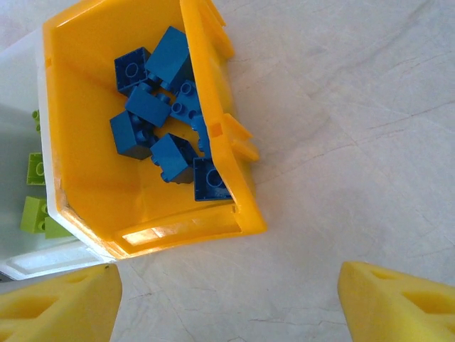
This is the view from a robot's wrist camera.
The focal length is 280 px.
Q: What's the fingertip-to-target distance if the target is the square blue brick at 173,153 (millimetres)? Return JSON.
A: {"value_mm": 126}
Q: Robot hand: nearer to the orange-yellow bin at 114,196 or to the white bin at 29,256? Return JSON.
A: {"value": "orange-yellow bin"}
